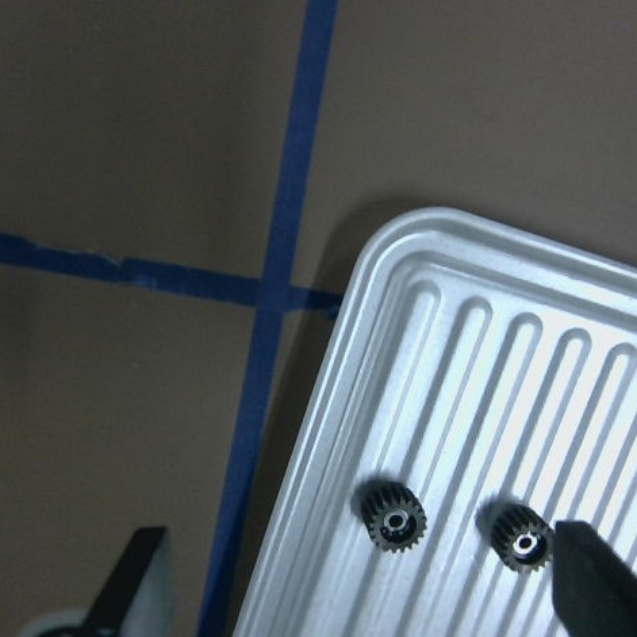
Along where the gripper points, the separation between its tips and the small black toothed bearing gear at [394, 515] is 2.8 inches.
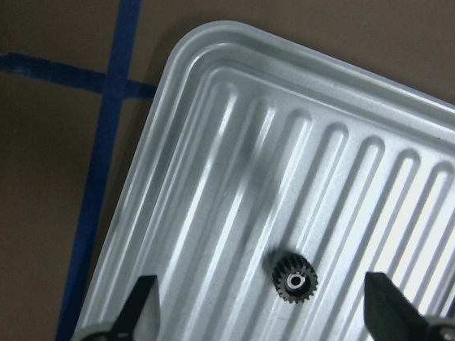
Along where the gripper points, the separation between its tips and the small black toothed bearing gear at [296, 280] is 1.3 inches.
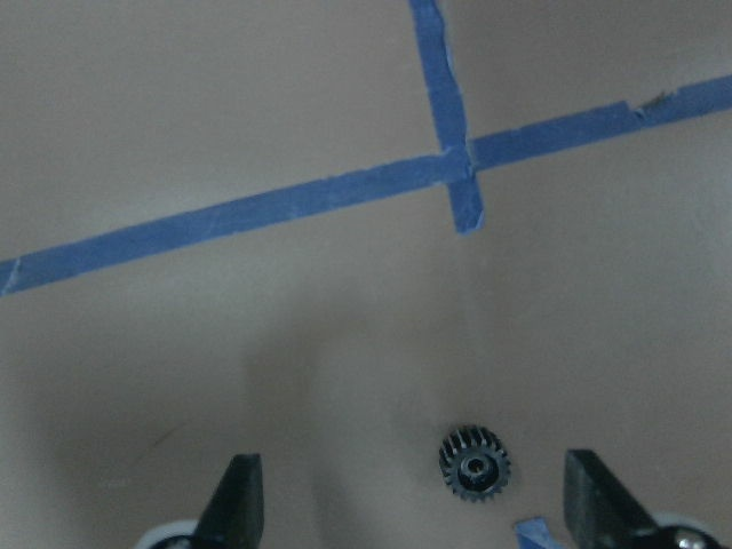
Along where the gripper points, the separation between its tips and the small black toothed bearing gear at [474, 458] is 0.5 inches.
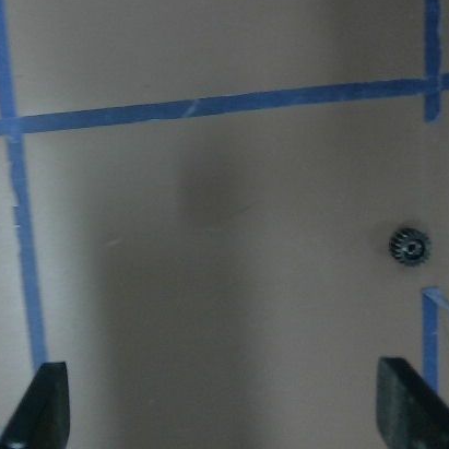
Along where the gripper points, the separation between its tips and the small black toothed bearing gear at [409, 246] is 5.7 inches.
